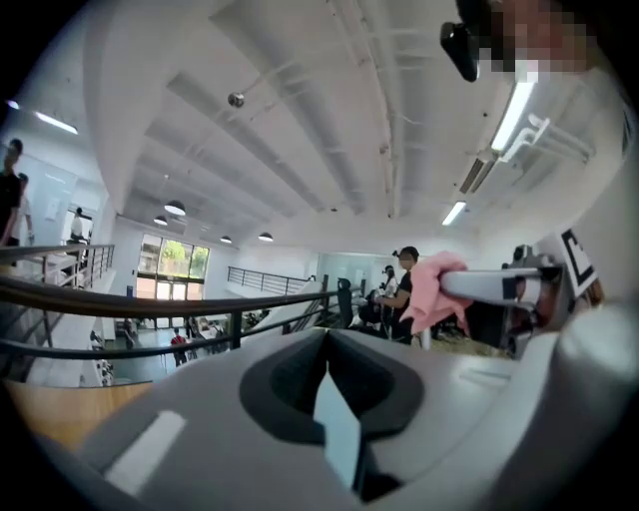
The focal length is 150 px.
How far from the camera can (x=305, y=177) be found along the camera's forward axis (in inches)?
154.72

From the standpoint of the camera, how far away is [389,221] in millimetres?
4854

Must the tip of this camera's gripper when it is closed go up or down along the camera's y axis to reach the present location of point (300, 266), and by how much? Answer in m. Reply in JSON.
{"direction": "down", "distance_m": 0.410}

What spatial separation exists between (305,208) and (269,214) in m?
1.682

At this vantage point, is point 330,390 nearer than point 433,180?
Yes

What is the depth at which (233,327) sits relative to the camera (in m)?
0.808

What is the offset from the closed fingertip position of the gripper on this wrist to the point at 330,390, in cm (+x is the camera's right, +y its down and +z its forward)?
(2.6, 53.4, 41.4)

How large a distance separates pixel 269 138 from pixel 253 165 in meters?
1.085

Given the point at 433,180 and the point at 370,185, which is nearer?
the point at 433,180

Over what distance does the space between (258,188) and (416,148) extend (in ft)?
15.077

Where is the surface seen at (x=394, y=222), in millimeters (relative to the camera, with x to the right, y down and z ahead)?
(2429, -1119, 4783)

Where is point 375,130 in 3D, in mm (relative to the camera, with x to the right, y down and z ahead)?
(820, -1942, 1886)

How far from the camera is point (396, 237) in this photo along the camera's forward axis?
4.703 meters

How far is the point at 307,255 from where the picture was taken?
5.753 m

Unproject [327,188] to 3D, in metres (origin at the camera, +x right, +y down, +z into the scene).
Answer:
(0.150, -2.020, 4.336)

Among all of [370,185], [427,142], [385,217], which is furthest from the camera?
[385,217]

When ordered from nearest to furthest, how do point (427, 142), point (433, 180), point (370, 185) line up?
point (427, 142) < point (433, 180) < point (370, 185)

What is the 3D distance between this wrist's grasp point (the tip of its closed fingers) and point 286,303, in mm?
1248

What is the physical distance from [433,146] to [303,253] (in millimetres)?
5066

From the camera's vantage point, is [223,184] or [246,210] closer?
[223,184]

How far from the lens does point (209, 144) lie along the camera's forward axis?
2552mm

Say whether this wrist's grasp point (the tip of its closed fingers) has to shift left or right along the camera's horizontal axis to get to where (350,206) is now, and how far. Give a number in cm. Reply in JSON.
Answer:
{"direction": "right", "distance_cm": 89.2}

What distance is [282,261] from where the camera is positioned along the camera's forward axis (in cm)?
609.9

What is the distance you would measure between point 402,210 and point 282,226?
4783mm

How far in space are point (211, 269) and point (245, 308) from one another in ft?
23.516

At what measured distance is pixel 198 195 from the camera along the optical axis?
14.221 ft

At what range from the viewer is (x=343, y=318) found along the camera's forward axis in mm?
1890
